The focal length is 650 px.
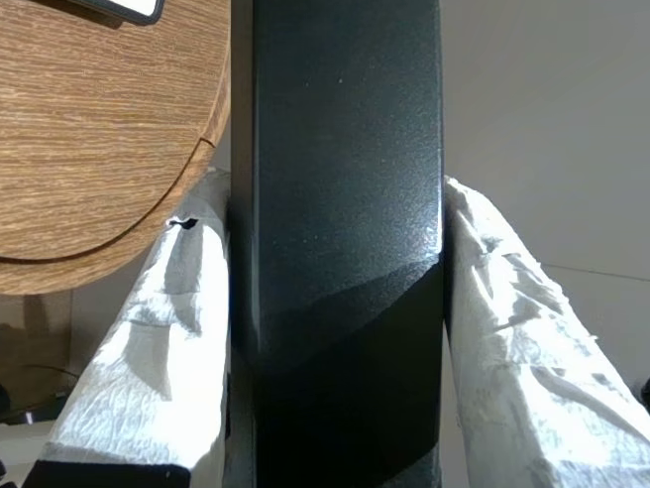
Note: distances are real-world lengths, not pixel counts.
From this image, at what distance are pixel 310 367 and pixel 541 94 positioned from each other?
0.747 meters

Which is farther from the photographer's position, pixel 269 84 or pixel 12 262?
pixel 12 262

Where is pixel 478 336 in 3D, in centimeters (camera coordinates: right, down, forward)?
(1.9, 1.2, 8.4)

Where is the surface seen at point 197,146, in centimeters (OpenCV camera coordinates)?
(-10.4, -8.1, 52.3)

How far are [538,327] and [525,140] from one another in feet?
2.430

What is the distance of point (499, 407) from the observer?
7.5cm

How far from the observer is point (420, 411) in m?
0.096

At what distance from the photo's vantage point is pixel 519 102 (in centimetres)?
77.8

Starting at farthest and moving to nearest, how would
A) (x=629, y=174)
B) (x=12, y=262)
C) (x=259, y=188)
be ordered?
1. (x=629, y=174)
2. (x=12, y=262)
3. (x=259, y=188)

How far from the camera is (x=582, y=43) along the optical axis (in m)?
0.747

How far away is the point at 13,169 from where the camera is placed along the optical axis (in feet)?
1.164

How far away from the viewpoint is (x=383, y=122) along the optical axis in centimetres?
9.2

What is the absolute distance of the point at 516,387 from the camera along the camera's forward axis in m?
0.073

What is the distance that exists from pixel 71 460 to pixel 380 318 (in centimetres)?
4.8

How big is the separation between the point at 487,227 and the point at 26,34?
0.331m

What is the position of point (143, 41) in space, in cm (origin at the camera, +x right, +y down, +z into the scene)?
(-12.5, -14.1, 43.3)

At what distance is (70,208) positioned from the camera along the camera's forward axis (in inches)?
15.82

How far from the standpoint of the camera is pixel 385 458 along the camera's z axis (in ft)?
0.312

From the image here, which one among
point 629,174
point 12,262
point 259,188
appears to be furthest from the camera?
point 629,174

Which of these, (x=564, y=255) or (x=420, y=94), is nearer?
(x=420, y=94)

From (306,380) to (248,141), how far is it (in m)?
0.035

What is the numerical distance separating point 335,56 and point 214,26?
451mm
